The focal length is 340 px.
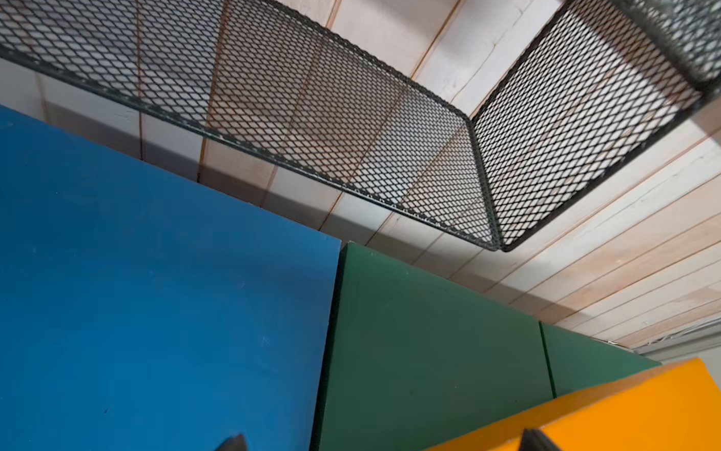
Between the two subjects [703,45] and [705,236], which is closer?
[703,45]

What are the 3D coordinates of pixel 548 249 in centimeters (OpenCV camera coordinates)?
(26.1, 3.1, 45.9)

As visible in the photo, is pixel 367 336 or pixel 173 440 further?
pixel 367 336

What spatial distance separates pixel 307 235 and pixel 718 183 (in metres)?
0.45

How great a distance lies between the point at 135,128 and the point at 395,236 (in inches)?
11.24

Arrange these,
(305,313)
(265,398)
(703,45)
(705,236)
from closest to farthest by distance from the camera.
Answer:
(703,45) → (265,398) → (305,313) → (705,236)

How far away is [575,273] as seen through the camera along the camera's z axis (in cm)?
50.1

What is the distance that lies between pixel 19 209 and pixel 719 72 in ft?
1.13

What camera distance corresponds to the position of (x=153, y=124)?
1.054ft

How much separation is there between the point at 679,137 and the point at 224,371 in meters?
0.44

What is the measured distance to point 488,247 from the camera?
18.2 cm

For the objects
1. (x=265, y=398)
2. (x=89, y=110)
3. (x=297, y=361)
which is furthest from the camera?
(x=89, y=110)

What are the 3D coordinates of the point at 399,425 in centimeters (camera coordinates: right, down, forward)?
(3.1, 14.4, 25.4)

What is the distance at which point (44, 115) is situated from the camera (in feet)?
1.03

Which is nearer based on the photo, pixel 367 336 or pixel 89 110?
pixel 367 336

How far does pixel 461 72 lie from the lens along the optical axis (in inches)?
10.97

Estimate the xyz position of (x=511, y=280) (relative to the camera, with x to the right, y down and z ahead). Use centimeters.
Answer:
(24.0, 8.2, 52.4)

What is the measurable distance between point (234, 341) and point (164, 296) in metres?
0.05

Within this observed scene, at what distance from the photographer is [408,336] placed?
0.975 feet

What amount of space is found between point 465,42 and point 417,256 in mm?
275

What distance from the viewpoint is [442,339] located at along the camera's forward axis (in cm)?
31.1

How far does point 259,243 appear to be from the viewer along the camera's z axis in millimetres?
279

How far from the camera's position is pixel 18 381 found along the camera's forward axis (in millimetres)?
181
